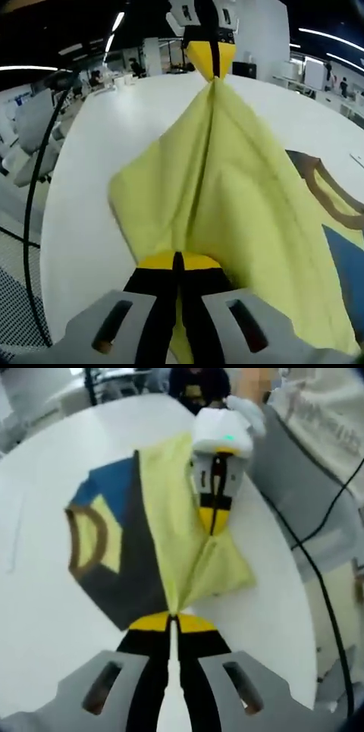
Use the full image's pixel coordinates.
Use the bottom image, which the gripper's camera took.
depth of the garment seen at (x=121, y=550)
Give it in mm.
237 mm
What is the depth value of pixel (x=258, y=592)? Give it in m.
0.238 m
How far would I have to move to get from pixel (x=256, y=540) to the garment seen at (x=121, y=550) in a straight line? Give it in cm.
23.2 cm
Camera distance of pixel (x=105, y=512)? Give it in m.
0.256 m
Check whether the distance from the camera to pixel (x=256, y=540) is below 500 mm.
Yes
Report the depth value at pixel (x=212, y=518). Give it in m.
0.239 m
